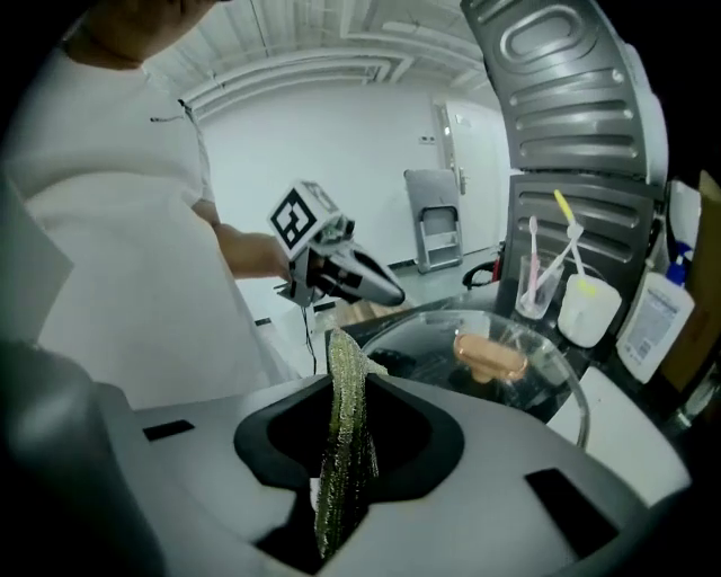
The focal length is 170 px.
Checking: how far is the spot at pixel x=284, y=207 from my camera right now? roughly 0.6 ft
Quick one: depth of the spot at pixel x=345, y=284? roughly 0.7 ft
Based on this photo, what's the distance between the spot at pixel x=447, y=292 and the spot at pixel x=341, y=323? roughly 3.5 ft
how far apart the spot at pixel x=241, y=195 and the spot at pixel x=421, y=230 roughly 6.3 ft
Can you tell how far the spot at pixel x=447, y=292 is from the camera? roughly 4.9 ft
